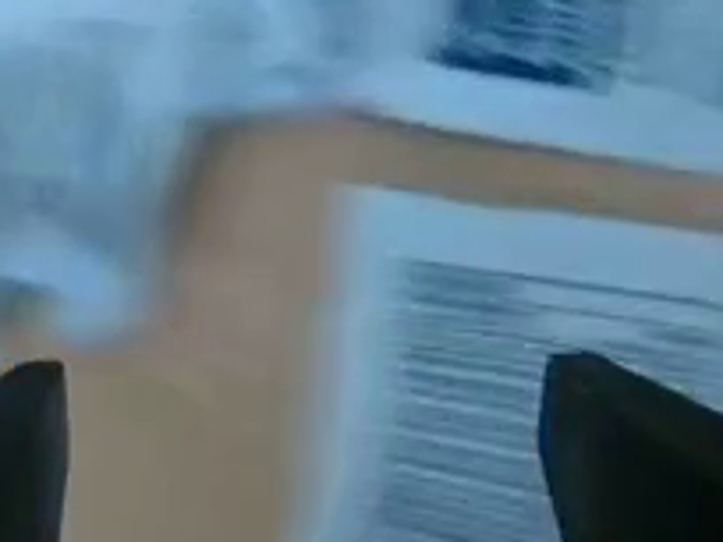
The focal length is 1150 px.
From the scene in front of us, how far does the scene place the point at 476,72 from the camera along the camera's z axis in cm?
13.8

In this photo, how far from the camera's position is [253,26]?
0.455 ft

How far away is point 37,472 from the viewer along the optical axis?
0.090 meters

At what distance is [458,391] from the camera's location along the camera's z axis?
5.48 inches

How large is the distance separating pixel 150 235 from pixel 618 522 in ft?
0.232

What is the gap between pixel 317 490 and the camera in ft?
0.468

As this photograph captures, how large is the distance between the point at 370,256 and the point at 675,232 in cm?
3.5

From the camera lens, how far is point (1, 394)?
92 mm

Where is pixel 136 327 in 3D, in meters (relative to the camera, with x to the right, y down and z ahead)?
(-0.029, 0.007, 0.146)

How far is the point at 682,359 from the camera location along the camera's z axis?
13.7 centimetres

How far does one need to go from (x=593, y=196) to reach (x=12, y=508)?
8.1cm

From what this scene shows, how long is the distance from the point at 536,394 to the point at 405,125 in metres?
0.035

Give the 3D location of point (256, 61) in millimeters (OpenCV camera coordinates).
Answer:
(-13, -26, 139)

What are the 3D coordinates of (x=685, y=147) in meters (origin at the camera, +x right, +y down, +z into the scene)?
(0.036, -0.014, 0.136)

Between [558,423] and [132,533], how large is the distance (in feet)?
0.210

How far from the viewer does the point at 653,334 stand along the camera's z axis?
13.7cm

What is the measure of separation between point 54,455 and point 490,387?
5.9 centimetres

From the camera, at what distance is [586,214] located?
0.139m
